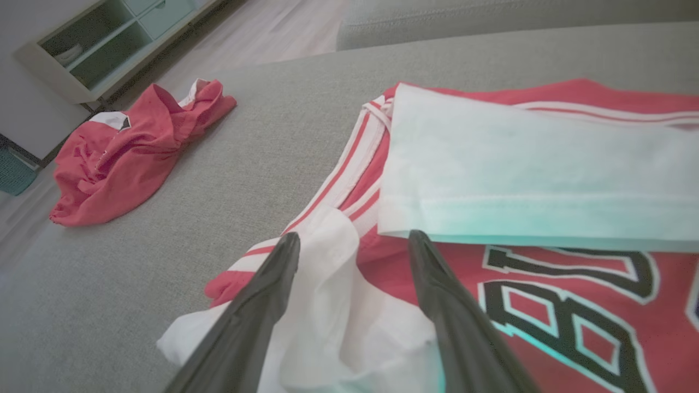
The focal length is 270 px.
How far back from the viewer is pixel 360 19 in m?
0.45

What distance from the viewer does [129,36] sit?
1.63 metres

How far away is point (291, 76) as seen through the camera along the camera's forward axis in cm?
31.3

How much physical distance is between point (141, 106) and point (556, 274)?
35.0 cm

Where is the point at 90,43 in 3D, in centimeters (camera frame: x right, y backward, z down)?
(-150.8, -147.6, -101.9)

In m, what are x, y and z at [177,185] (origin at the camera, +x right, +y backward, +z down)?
(-0.162, -0.251, -0.031)

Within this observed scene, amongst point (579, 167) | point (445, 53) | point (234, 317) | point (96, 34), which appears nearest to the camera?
point (234, 317)

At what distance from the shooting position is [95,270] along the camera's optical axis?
0.23 meters

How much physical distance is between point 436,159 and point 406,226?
0.112 ft

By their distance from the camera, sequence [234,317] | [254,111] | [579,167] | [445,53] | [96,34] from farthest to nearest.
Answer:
[96,34], [254,111], [445,53], [579,167], [234,317]

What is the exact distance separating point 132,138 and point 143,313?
0.16 m

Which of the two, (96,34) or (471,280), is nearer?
(471,280)

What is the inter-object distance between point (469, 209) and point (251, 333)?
9.3cm

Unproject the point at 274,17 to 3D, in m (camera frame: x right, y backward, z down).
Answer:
(-0.495, -1.729, -1.314)

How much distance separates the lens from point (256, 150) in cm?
23.7

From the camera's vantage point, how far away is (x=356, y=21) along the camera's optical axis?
45.8cm

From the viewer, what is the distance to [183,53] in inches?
77.31

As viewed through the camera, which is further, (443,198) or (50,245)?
(50,245)

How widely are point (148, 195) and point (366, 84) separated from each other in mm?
231

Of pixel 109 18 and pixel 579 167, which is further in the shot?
pixel 109 18

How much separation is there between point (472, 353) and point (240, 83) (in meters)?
0.39

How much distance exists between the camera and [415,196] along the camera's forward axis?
121 millimetres

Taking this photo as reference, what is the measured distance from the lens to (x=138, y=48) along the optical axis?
1693 mm
